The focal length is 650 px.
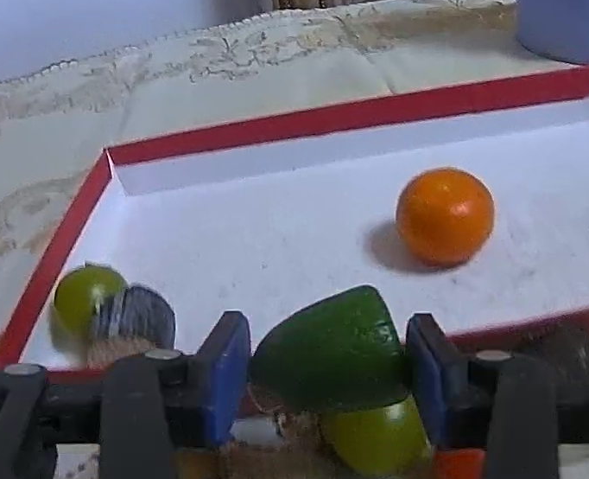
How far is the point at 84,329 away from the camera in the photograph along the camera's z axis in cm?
26.4

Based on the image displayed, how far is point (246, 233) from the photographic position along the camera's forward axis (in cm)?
33.1

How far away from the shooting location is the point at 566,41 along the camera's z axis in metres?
0.444

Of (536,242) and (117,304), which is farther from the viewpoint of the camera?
(536,242)

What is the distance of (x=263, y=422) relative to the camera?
0.755 ft

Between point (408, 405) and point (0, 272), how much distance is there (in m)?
0.255

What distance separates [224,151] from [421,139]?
0.116 meters

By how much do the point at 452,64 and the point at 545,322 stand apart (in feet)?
1.088

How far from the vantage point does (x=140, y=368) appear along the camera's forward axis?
0.319 ft

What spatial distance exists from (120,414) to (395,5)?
2.102 feet

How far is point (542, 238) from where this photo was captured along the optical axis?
0.284 m

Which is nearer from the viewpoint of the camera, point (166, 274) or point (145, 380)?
point (145, 380)

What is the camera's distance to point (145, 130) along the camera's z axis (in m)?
0.473

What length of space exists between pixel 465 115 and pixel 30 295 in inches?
9.98

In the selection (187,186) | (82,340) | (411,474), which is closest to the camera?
(411,474)

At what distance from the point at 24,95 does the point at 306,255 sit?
1.458 feet

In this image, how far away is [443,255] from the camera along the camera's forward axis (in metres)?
0.272

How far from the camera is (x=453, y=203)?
267 mm

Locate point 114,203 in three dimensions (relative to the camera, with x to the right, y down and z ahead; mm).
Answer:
(-107, -20, 374)

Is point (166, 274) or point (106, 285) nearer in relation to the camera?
point (106, 285)

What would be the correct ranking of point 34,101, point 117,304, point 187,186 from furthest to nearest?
point 34,101 > point 187,186 > point 117,304

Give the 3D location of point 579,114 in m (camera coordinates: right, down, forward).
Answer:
(0.171, -0.072, 0.354)

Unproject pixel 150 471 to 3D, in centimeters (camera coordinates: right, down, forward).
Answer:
(-1.7, 2.7, 7.0)
